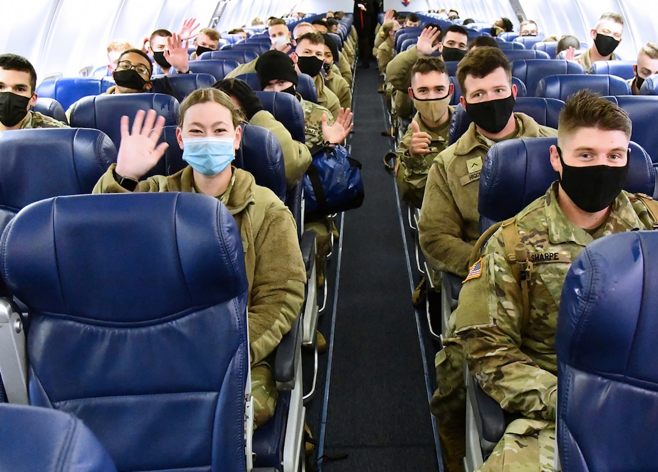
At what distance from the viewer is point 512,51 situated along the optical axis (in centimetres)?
699

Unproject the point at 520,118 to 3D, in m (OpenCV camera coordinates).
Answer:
(0.99, -0.61, 3.37)

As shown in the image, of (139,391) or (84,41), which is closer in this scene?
(139,391)

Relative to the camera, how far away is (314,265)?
3632mm

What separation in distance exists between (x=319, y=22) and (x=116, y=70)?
685cm

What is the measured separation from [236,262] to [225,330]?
0.19 metres

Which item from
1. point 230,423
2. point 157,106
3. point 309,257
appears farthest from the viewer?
point 157,106

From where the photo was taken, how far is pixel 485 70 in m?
3.23

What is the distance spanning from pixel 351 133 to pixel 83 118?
20.0 feet

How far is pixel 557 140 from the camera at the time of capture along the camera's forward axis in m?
2.47

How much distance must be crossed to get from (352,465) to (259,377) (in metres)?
0.95

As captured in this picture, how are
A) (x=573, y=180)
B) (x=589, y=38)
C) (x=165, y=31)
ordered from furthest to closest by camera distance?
(x=589, y=38), (x=165, y=31), (x=573, y=180)

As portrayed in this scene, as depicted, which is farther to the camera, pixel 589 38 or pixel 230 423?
pixel 589 38

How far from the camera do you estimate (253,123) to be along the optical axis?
12.2 feet

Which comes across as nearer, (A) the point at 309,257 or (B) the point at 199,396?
(B) the point at 199,396

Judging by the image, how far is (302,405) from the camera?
2767 mm

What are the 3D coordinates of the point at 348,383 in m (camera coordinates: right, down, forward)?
(0.11, 0.85, 3.72)

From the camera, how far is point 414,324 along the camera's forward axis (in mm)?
4340

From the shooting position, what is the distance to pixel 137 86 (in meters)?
5.01

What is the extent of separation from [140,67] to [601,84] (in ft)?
11.7

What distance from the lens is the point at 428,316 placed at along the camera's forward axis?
13.5 feet

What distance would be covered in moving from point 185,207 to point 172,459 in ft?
2.32

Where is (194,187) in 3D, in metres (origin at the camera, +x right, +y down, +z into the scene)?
(-0.55, -0.20, 2.72)
